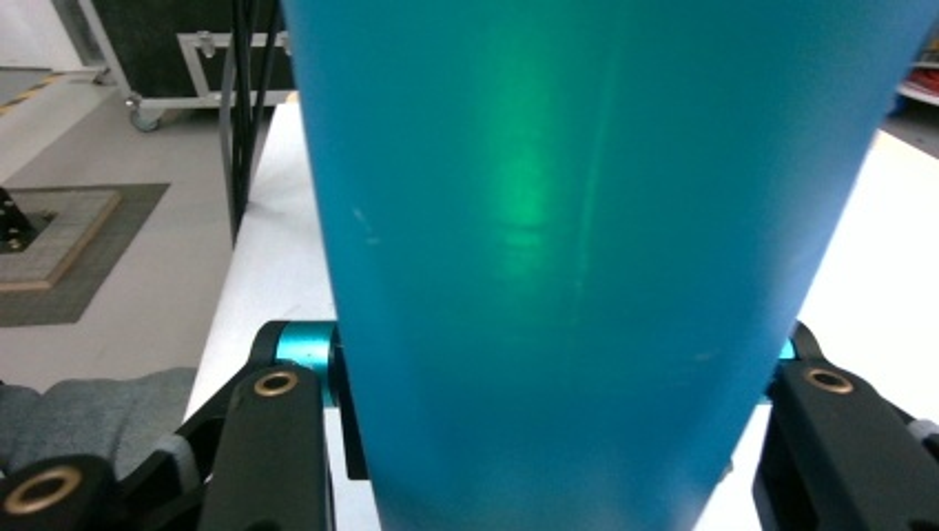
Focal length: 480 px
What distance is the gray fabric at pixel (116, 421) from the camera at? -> 30.7 cm
